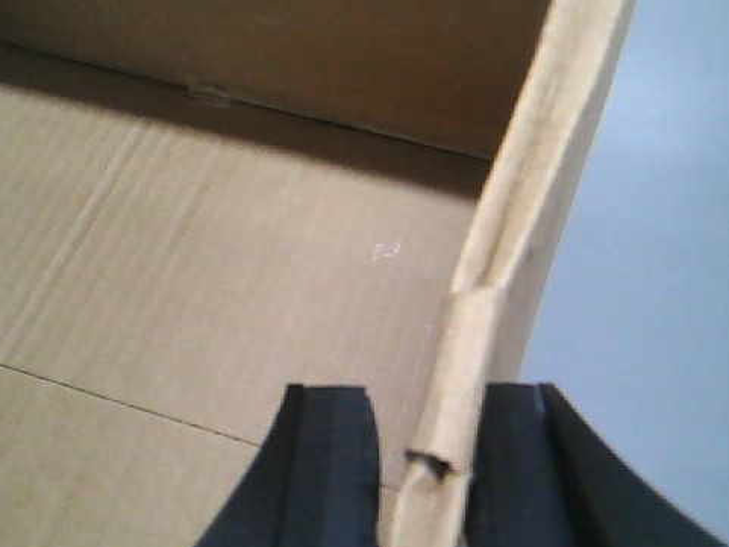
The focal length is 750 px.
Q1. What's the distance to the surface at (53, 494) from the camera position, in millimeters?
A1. 306

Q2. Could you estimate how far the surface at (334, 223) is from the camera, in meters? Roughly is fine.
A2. 0.32

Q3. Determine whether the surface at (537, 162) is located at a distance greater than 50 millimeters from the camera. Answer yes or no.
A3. Yes.

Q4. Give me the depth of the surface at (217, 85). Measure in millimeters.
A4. 341

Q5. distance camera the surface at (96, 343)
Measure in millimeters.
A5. 330

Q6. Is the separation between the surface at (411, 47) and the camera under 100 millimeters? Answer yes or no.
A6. No.

